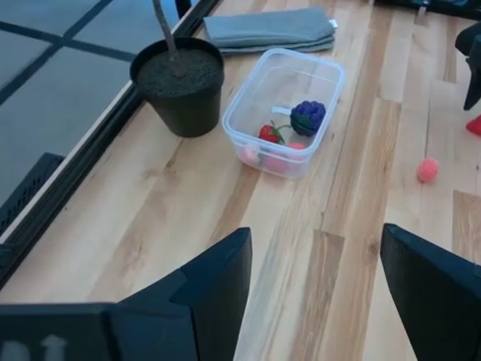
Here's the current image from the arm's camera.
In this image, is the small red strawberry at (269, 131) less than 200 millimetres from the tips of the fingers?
No
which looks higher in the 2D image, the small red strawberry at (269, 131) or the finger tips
The small red strawberry at (269, 131)
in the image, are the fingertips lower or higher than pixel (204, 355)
Higher
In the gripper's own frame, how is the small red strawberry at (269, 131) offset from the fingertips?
33 millimetres to the left / 31 millimetres down / 350 millimetres forward
